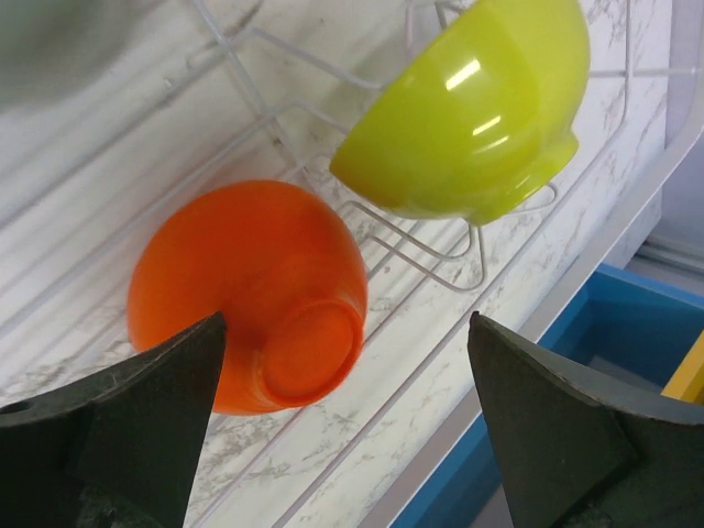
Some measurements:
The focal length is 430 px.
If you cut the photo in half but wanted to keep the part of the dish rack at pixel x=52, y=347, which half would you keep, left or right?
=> left
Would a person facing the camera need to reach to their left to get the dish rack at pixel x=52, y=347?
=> no
